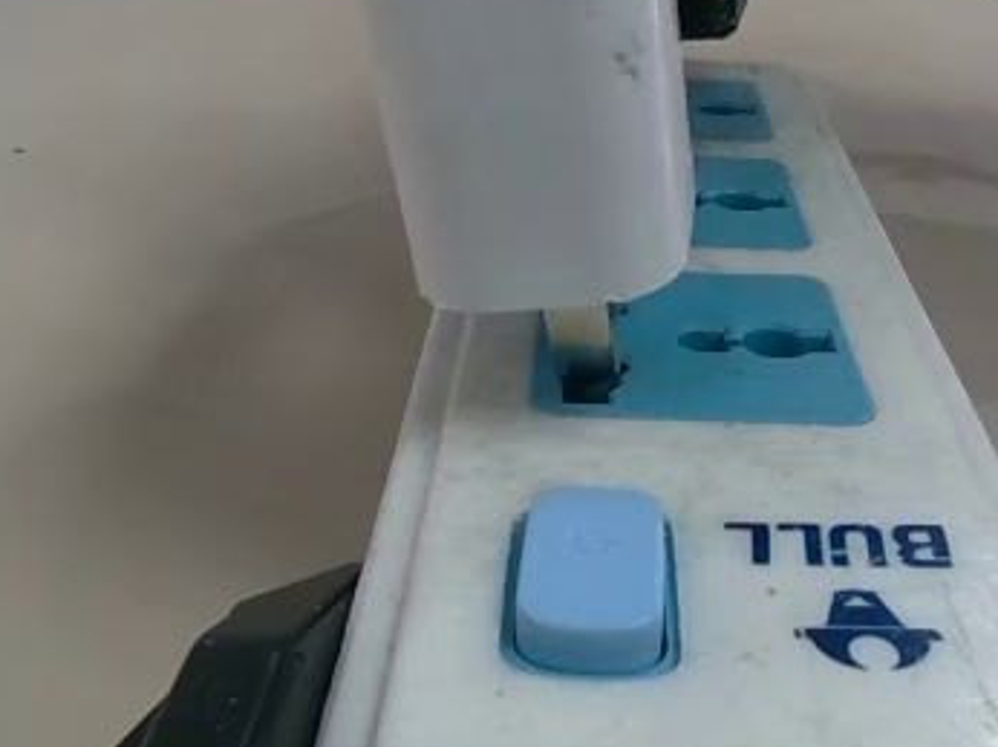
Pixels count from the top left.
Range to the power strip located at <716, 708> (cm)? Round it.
I'd say 8 centimeters.
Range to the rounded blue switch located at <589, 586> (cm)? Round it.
I'd say 8 centimeters.
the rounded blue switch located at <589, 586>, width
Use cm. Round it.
Approximately 1 centimeter.
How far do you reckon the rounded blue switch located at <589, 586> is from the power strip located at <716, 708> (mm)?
Best guess: 13 millimeters.
